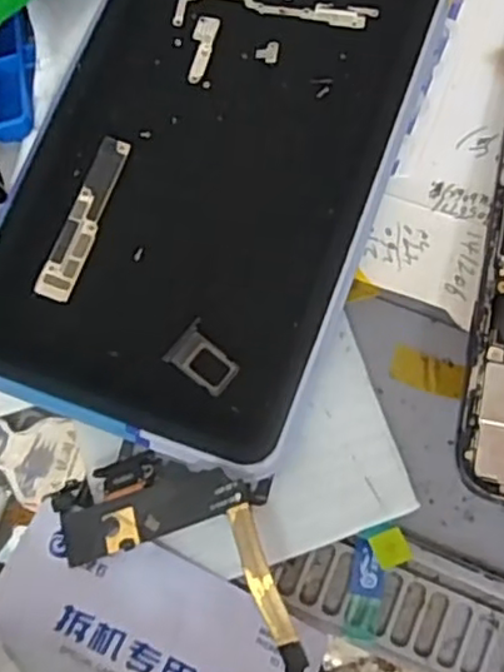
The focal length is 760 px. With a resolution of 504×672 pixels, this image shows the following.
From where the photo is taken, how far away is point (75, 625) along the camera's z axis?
197 mm

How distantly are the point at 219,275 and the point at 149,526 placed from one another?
7.1 cm

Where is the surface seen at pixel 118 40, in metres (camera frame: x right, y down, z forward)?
(-0.040, -0.089, 0.229)

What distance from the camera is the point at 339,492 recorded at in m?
0.207

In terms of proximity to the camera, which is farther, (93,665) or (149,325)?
(149,325)

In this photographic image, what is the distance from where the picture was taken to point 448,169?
0.225 m

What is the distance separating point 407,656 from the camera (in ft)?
0.654

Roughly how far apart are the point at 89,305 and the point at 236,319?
0.042m

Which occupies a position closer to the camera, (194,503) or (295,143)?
(194,503)

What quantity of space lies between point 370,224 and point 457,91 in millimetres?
52

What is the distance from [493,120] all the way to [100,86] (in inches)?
4.69

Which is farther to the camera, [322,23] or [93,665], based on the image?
[322,23]

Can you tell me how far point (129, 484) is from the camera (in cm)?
20.3

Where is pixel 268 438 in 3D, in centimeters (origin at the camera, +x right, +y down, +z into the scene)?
(0.4, 2.7, 19.9)

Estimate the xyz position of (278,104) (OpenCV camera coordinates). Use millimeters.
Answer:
(8, -70, 227)

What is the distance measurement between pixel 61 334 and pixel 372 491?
0.313 feet

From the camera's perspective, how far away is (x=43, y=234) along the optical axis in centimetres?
22.1

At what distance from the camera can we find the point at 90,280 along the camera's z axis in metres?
0.219

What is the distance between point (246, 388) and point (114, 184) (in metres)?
0.073

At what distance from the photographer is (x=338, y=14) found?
232mm

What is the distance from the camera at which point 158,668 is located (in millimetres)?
193
